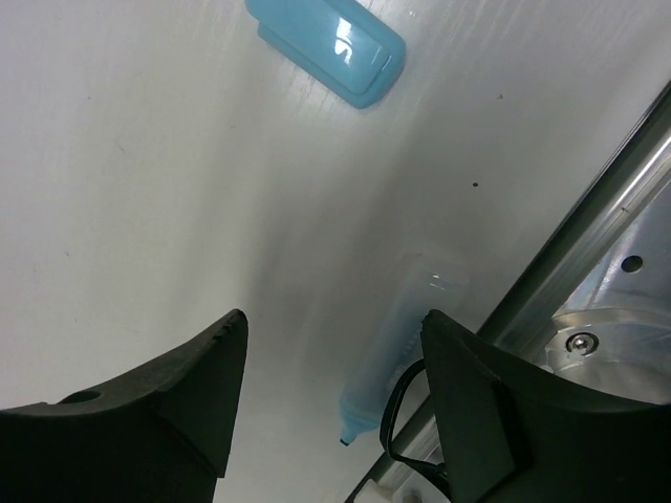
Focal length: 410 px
how much further forward from the gripper tips to the pale blue highlighter
Tell me briefly. Something like 1.4in.
